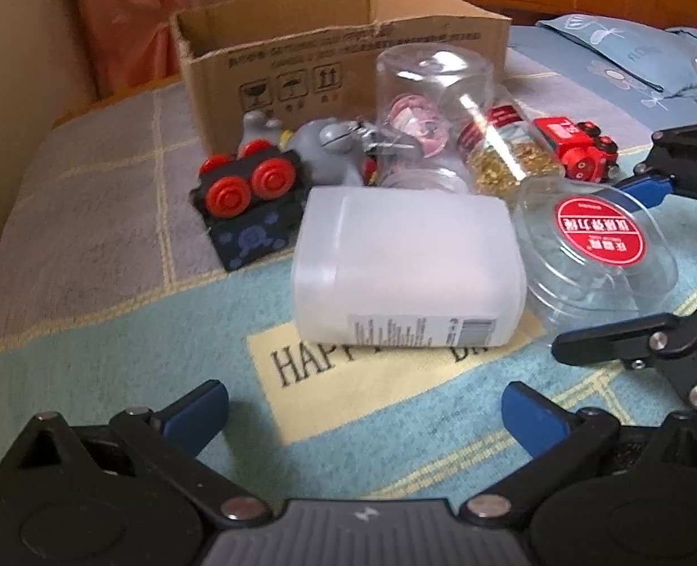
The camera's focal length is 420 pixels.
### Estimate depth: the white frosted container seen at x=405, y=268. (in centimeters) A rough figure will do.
About 14 cm

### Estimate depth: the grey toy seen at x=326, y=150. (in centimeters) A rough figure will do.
About 19 cm

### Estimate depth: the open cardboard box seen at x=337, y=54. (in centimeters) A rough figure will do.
About 24 cm

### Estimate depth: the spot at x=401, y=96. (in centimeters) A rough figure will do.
About 16 cm

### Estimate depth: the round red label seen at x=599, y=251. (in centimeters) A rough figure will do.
About 14 cm

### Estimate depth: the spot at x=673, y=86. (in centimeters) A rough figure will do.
About 64 cm

